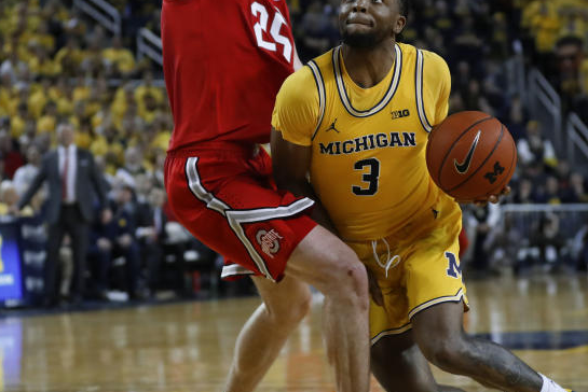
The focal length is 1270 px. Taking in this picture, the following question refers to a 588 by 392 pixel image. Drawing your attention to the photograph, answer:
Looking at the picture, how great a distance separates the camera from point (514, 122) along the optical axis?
62.1 feet

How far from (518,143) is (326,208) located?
14349 mm

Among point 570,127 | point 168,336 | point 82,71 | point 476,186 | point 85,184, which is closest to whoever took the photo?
point 476,186

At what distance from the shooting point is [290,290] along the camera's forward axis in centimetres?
474

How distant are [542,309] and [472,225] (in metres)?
6.48

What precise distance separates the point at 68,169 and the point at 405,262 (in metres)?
9.48

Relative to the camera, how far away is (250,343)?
193 inches

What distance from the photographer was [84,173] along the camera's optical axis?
13.6m

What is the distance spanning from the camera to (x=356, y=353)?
4.24 m

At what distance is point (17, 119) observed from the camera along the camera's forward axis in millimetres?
15268

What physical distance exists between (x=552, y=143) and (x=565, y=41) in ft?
6.17

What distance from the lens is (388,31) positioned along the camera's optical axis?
440 centimetres

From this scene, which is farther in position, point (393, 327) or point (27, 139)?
point (27, 139)

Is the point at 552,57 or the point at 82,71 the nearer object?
the point at 82,71

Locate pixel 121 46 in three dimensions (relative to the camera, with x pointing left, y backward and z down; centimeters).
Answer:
(243, -1804, -211)

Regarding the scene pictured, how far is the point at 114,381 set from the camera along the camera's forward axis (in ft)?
24.2

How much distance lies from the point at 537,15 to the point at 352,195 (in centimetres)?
1799

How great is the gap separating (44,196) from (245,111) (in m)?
9.35

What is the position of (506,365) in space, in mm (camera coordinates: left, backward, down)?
(-718, -4271, 575)

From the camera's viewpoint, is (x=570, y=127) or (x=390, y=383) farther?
(x=570, y=127)

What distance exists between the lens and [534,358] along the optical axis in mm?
7698

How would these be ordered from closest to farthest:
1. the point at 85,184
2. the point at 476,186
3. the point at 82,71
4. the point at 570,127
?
the point at 476,186
the point at 85,184
the point at 82,71
the point at 570,127

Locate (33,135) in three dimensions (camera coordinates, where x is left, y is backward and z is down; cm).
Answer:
(295, -1464, -70)
